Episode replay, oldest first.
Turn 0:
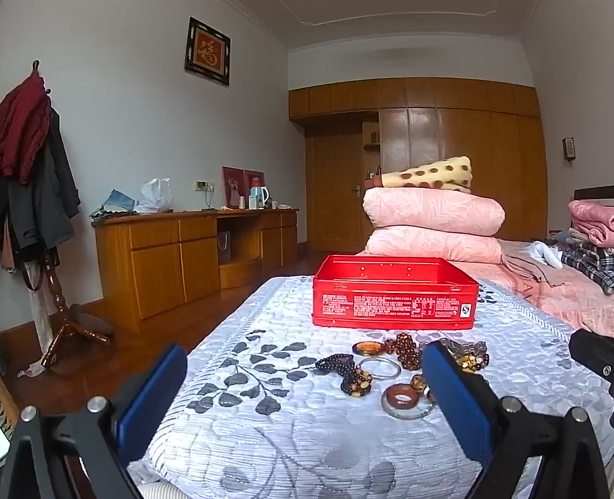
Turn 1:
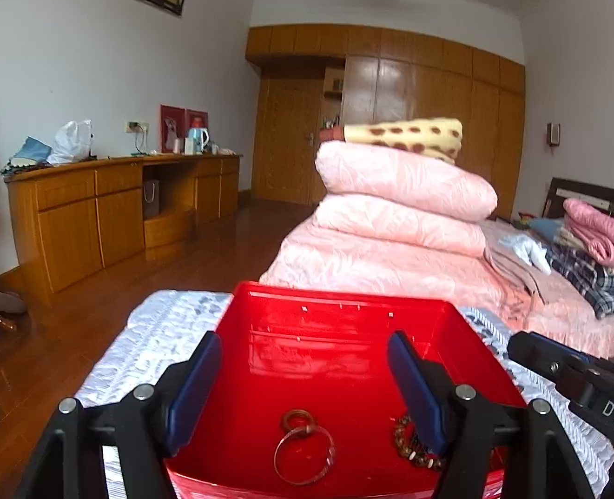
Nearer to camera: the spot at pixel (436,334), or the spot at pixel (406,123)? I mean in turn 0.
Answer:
spot at pixel (436,334)
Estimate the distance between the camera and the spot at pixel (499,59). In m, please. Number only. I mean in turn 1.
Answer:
2.35
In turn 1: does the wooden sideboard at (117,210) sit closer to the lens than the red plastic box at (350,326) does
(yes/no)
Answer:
No
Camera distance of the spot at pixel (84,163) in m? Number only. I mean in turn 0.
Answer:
1.39
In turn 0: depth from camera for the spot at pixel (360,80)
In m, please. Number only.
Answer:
3.49
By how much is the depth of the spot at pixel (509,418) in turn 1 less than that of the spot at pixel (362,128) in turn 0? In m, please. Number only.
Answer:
3.85
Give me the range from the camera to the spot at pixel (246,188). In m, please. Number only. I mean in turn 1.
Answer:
4.04
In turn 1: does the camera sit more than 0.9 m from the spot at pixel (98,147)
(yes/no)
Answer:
Yes
